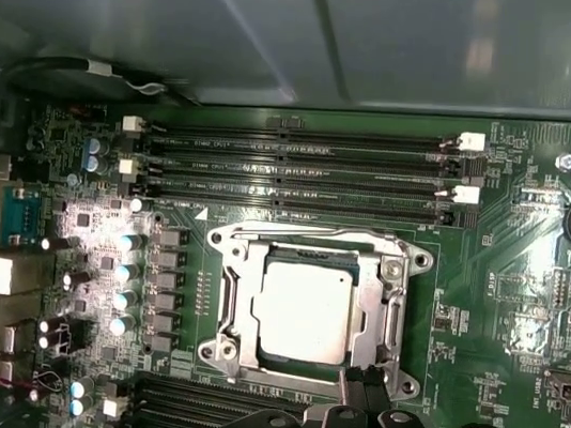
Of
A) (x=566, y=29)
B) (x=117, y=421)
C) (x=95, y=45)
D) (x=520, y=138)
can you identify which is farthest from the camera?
(x=117, y=421)

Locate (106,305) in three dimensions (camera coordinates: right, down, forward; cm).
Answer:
(-9.2, 4.7, 21.5)

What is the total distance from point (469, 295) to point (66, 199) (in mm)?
202

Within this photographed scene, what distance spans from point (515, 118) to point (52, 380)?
25.0 centimetres

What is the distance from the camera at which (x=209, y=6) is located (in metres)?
0.107

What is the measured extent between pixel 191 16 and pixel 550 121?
0.483ft

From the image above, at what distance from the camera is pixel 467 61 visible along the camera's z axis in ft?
0.414

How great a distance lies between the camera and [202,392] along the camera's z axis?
20.0 cm

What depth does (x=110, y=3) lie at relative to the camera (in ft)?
0.366

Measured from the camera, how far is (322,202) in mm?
190

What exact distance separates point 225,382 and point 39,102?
0.175 m

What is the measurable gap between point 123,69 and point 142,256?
0.294ft

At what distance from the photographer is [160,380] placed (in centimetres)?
20.5

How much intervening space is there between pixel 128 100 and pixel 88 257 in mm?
83

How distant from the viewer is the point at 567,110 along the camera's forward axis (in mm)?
165

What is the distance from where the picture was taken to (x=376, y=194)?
0.607 feet

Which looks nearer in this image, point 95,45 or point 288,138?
point 95,45

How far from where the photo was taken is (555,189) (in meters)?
0.173

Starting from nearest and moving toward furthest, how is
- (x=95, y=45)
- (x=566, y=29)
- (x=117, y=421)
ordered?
1. (x=566, y=29)
2. (x=95, y=45)
3. (x=117, y=421)

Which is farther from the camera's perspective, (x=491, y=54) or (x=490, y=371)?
(x=490, y=371)

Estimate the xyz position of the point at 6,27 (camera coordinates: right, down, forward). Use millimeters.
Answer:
(-91, -61, 135)

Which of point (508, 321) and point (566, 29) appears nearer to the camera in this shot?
point (566, 29)

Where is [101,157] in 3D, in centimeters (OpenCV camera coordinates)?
(-9.3, -2.8, 21.0)
